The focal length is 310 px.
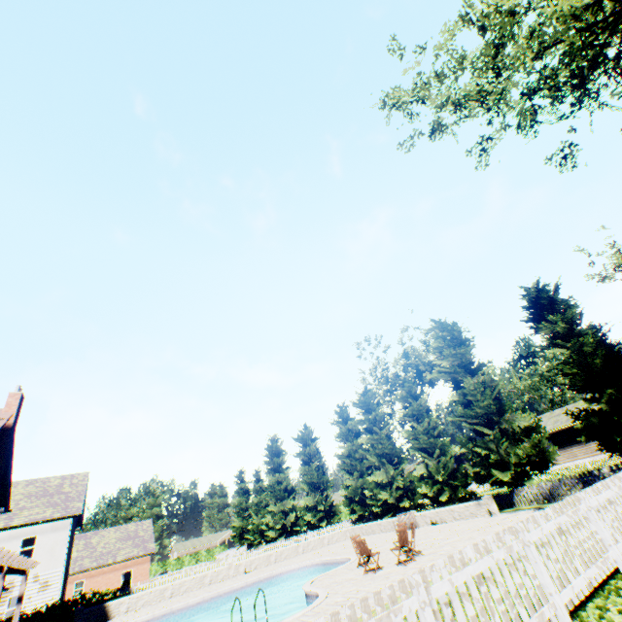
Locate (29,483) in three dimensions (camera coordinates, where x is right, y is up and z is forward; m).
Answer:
(-26.65, -16.34, 29.45)

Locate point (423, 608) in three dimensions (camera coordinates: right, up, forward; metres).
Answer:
(1.35, -3.59, 3.75)

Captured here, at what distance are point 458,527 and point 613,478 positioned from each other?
12085mm

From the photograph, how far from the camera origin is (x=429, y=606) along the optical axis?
3.80 metres

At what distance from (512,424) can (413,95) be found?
65.2 feet

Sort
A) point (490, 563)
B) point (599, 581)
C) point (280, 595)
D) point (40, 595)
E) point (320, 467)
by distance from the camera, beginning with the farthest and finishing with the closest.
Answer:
1. point (320, 467)
2. point (40, 595)
3. point (280, 595)
4. point (599, 581)
5. point (490, 563)

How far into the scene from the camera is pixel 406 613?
3676 millimetres

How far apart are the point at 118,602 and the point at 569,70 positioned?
121ft

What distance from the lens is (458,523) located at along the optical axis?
18.7m

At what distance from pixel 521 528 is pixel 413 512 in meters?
20.2

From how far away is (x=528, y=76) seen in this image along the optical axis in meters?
16.5

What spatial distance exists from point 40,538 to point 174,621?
55.0 ft

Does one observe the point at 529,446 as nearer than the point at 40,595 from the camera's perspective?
Yes

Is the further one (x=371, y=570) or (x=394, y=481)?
(x=394, y=481)

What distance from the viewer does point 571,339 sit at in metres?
18.0

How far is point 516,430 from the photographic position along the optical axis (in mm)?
20516

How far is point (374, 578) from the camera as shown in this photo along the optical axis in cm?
1091

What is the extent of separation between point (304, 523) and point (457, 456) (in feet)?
96.8

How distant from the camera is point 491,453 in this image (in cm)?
2114

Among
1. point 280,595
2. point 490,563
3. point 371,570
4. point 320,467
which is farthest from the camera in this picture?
point 320,467

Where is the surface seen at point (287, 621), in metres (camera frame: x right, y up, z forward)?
(-0.67, -8.73, 8.74)

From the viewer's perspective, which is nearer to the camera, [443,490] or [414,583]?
[414,583]

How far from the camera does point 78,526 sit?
33312 millimetres
